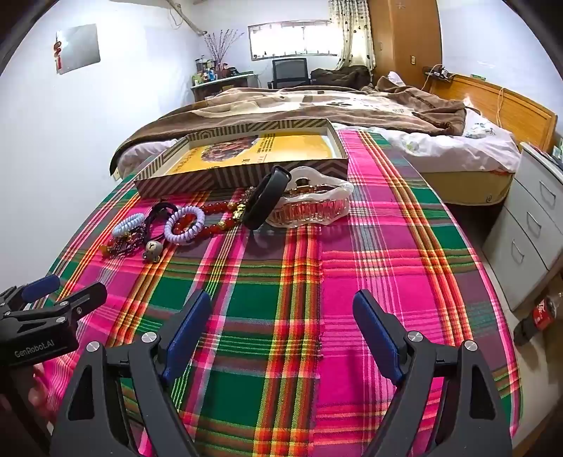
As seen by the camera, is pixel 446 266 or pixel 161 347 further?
pixel 446 266

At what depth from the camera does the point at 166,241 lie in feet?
0.719

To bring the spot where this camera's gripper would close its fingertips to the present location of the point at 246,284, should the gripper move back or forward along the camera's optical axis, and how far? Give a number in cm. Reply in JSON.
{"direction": "forward", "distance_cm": 4.1}

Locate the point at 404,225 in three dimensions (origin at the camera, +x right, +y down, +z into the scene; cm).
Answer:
(13.1, -1.1, 20.1)

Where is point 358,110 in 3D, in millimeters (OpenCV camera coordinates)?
(363, -582, 836)

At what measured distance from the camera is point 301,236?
20.3 centimetres

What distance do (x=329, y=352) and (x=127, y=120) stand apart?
6.334ft

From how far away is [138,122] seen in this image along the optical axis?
134.2cm

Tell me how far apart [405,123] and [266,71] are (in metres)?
2.298

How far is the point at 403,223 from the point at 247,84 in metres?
2.526

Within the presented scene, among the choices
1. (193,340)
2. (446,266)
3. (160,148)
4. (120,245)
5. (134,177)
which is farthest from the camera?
(160,148)

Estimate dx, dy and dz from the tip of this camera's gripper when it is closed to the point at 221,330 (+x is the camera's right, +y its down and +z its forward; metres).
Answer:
(-0.042, 0.031, 0.012)

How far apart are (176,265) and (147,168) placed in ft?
0.770

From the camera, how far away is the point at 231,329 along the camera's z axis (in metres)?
0.141

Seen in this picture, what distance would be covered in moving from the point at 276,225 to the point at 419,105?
1480mm

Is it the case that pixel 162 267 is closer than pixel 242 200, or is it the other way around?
pixel 162 267

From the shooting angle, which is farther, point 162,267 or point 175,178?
point 175,178

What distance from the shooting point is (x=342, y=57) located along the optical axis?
6.020 ft

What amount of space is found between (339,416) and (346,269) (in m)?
0.114

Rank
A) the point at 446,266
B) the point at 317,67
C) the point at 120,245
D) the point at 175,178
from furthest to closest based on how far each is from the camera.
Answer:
the point at 317,67, the point at 175,178, the point at 120,245, the point at 446,266

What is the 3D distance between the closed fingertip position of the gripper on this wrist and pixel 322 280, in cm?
4.8

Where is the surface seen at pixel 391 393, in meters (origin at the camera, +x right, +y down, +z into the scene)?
(0.069, 0.097, 0.093)

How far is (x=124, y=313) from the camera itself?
15.1 centimetres

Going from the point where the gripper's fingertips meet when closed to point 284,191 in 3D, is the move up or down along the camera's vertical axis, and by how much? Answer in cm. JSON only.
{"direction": "up", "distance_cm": 7.6}

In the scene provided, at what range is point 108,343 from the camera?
12.7 cm

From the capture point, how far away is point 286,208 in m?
0.202

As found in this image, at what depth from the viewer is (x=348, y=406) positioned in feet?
0.306
